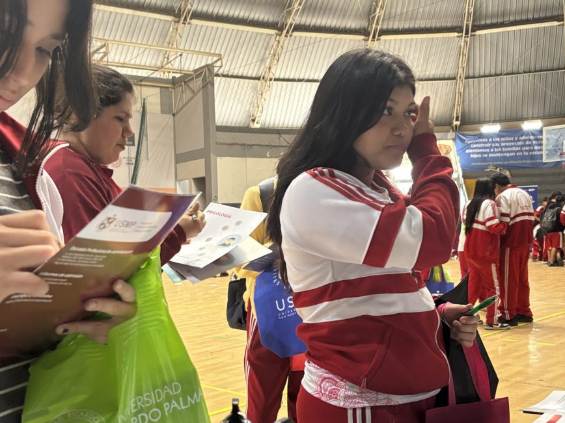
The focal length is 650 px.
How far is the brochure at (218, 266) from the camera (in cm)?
126.4
